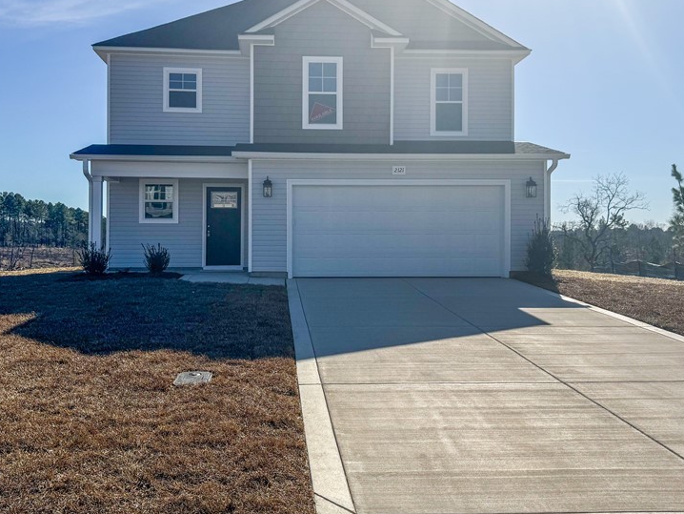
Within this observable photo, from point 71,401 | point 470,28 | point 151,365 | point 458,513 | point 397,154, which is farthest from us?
point 470,28

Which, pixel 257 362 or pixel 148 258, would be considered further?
pixel 148 258

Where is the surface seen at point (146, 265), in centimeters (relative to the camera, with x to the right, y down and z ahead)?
(-507, 21, 1532)

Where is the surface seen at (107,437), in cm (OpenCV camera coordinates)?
(-174, 133, 446)

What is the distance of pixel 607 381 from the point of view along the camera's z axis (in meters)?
6.35

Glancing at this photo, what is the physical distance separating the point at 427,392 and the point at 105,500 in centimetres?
316

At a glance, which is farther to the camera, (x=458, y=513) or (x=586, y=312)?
(x=586, y=312)

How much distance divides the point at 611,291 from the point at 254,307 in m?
7.35

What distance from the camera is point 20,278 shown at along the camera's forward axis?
1316 cm

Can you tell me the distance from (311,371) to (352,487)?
8.02 ft

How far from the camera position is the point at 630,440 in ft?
16.1

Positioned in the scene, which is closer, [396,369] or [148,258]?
[396,369]

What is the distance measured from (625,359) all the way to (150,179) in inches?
479

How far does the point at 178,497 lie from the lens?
12.1 feet

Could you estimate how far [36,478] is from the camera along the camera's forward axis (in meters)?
3.84

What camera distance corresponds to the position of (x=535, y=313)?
32.8ft

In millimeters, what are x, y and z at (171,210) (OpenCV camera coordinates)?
(-4503, -1245, 15589)

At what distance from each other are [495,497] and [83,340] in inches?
206

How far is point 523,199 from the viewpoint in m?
14.1

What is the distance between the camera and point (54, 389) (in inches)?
215

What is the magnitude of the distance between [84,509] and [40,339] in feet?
14.0

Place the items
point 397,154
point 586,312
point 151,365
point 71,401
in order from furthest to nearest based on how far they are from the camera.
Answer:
1. point 397,154
2. point 586,312
3. point 151,365
4. point 71,401

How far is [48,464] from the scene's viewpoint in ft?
13.1
